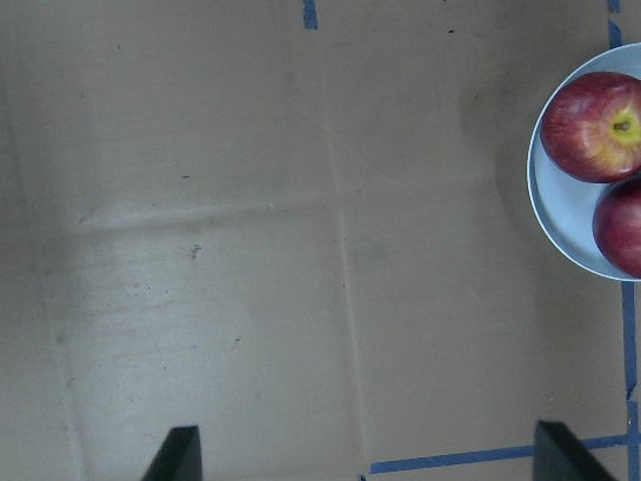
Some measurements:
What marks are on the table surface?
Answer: creases and small dark specks
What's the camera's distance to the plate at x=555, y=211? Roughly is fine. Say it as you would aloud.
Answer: seventeen inches
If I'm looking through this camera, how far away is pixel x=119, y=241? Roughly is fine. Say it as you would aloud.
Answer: eighteen inches
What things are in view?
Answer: apples, a bowl, tape strips, gripper fingertips
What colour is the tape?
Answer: blue
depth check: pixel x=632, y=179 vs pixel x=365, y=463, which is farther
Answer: pixel x=365, y=463
